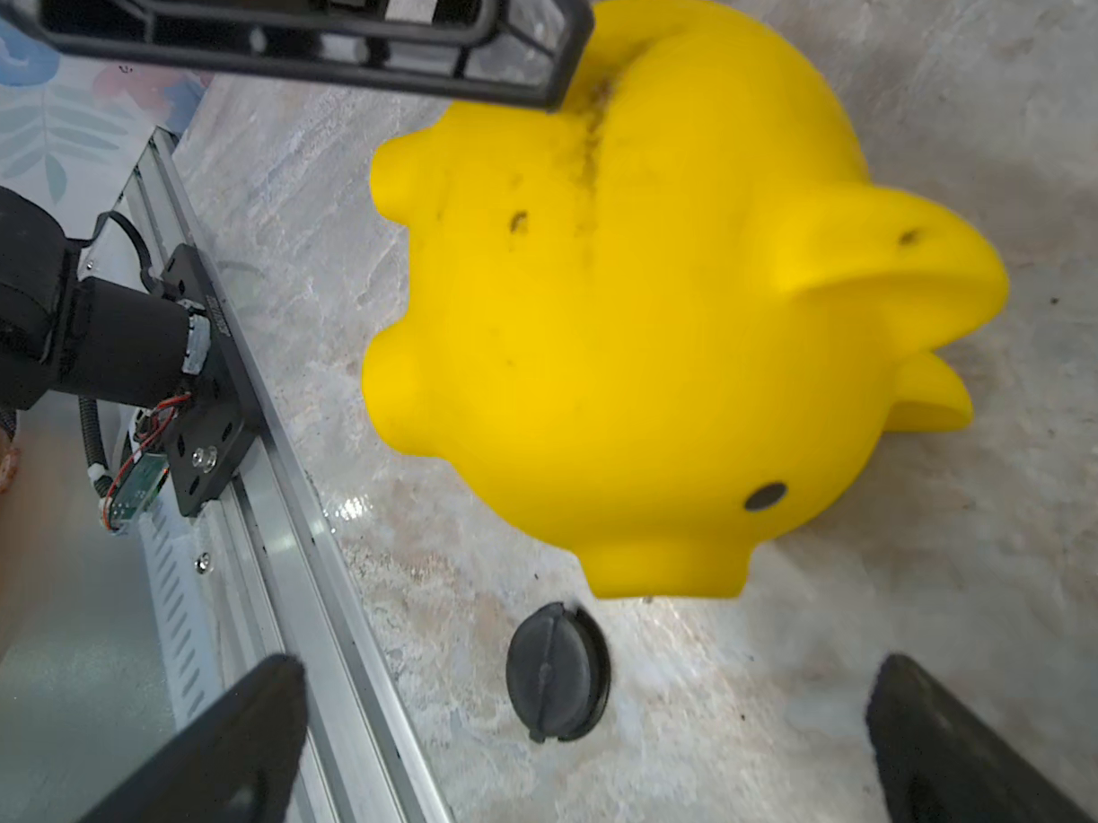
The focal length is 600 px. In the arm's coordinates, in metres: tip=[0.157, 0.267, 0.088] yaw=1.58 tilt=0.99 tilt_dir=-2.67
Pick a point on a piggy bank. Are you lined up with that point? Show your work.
Piggy bank: pixel (658, 354)
Going straight down, the gripper lands at: (763, 659)
Gap right in the picture ≈ 0.020 m (as if seen from straight overhead; perspective puts the point's pixel left of the landing spot)
Gap up in the picture ≈ 0.044 m
Picture right, in the arm's axes = (cos(yaw), sin(yaw)) = (cos(1.58), sin(1.58)) = (-0.009, 1.000)
Picture up, in the arm's axes = (-sin(yaw), cos(yaw)) = (-1.000, -0.009)
Move = gap right × picture right + gap up × picture up = 0.020 × (-0.009, 1.000) + 0.044 × (-1.000, -0.009) = (-0.044, 0.020) m
Target = tip + move = (0.157, 0.267) + (-0.044, 0.020) = (0.113, 0.287) m
Distance to move = √((-0.044)² + 0.020²) = 0.048 m
Lined up (within 0.02 m)? 0.048 ≥ 0.02, so no
